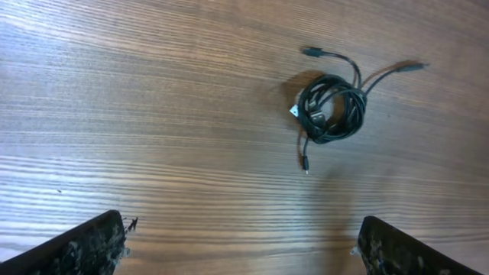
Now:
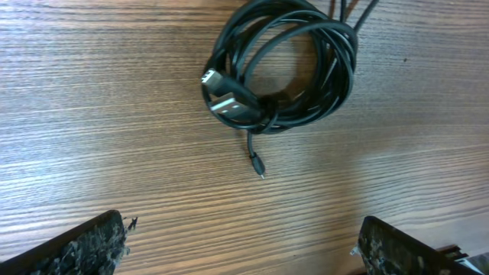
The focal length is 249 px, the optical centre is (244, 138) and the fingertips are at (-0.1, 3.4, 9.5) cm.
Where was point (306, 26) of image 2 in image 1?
[344, 90]
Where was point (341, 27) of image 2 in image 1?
[360, 91]
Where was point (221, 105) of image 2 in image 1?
[315, 114]
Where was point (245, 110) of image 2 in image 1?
[322, 119]
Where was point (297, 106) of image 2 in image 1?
[333, 129]
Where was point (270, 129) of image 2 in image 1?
[321, 138]
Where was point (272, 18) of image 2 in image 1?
[330, 85]
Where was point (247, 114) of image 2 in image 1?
[321, 122]
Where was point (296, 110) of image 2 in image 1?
[333, 131]
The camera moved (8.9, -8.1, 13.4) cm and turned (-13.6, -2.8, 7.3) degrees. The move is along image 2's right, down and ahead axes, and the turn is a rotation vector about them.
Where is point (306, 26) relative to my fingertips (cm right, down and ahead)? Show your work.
Same point in image 1: (344, 90)
Lens distortion: too large to triangulate
Estimated depth ~ 12.8 cm
Right of the camera = (x - centre x) * depth / focal length = (306 - 244) * 12.8 / 249 = 3.2 cm
Down from the camera = (y - centre y) * depth / focal length = (26 - 138) * 12.8 / 249 = -5.8 cm
From the fingertips = (right, down, depth) - fingertips = (3.2, -5.8, 12.8) - (-0.1, 3.4, 9.5) = (3.3, -9.2, 3.3) cm
If I closed now, would that point be between the fingertips? no
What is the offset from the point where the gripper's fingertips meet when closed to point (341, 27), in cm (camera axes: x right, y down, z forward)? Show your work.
Same point in image 1: (360, 91)
Lens distortion: small, but the shift is too small to rely on once the turn is undone
Estimated depth ~ 13.1 cm
Right of the camera = (x - centre x) * depth / focal length = (341 - 244) * 13.1 / 249 = 5.1 cm
Down from the camera = (y - centre y) * depth / focal length = (27 - 138) * 13.1 / 249 = -5.8 cm
From the fingertips = (right, down, depth) - fingertips = (5.1, -5.8, 13.1) - (-0.1, 3.4, 9.5) = (5.2, -9.2, 3.6) cm
If I closed now, would that point be between the fingertips? no
